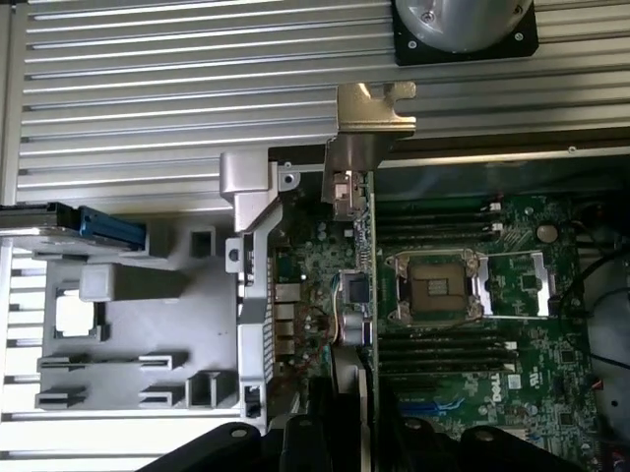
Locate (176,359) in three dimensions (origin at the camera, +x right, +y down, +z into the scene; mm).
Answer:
(-143, 124, 401)

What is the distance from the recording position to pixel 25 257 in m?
0.449

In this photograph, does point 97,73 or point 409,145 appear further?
point 97,73

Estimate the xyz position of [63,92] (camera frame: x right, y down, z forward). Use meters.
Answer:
(-0.311, -0.183, 0.475)

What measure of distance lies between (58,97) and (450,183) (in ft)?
1.548

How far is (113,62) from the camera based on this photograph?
0.473 meters

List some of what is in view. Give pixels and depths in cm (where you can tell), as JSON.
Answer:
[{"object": "gpu", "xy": [371, 256]}, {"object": "CPU socket", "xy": [438, 285], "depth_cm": 39.2}]

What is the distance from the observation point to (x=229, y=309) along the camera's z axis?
16.51 inches

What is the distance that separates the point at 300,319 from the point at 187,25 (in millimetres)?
384

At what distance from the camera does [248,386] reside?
0.811 feet

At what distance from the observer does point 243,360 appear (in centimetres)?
24.9

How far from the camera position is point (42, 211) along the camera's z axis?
288 mm

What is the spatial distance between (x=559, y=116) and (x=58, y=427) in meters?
0.652

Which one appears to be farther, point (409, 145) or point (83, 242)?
point (83, 242)

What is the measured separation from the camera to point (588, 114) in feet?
1.386

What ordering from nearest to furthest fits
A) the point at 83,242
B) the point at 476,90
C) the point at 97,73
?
the point at 83,242 < the point at 476,90 < the point at 97,73

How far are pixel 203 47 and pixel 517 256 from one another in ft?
1.412

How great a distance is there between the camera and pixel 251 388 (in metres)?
0.247
